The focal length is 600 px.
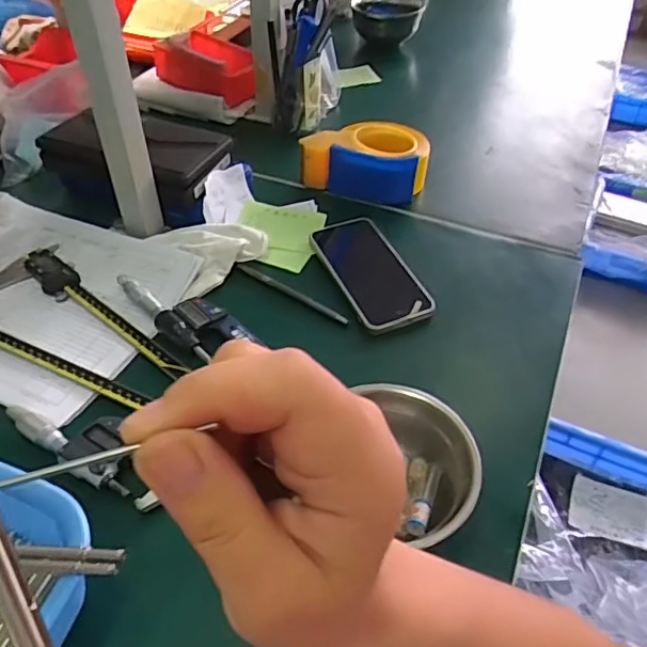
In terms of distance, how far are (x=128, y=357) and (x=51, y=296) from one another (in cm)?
11.4

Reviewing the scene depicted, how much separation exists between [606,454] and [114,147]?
747mm

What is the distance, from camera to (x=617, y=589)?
699 millimetres

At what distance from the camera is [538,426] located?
0.486 m

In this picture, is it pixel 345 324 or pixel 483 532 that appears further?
pixel 345 324

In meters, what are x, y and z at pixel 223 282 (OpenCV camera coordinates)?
(-0.100, -0.041, 0.600)

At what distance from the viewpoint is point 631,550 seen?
77.3cm

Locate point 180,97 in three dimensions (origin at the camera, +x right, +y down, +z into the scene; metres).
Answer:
(-0.191, -0.302, 0.803)

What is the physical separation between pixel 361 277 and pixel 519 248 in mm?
175

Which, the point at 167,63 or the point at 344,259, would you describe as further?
the point at 167,63

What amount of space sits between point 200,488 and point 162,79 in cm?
81.7

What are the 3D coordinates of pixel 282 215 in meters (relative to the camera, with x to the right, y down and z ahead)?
(-0.045, -0.119, 0.659)

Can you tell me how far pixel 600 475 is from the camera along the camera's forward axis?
862mm

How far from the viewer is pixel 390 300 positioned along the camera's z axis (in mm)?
563

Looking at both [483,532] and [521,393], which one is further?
[521,393]

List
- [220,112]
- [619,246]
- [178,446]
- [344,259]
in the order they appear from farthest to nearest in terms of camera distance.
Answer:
[619,246], [220,112], [344,259], [178,446]

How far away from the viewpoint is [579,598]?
0.725 metres

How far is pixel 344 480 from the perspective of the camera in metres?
0.146

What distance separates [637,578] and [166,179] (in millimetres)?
689

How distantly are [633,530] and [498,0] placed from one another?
4.562ft

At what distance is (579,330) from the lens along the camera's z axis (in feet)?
5.241

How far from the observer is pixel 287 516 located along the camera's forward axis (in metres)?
0.159

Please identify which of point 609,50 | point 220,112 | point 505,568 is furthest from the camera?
point 609,50
